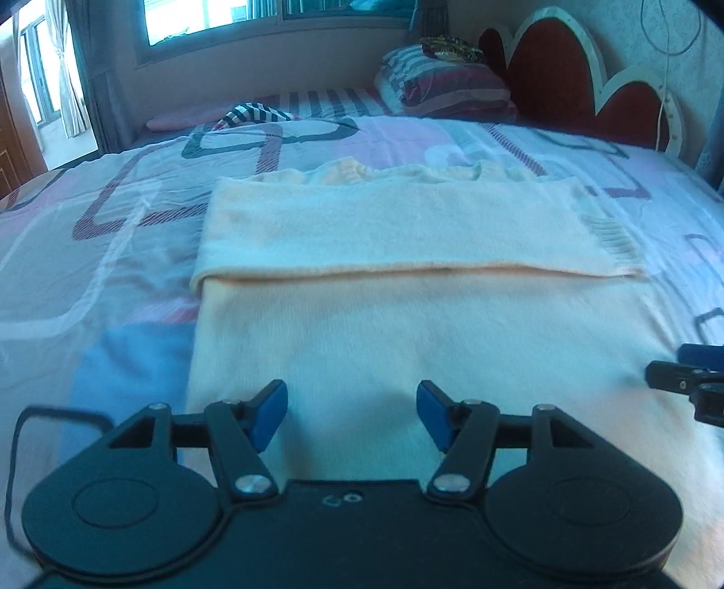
red scalloped headboard visible?

yes

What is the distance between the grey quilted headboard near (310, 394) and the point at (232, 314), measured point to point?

I can't find the grey quilted headboard in this picture.

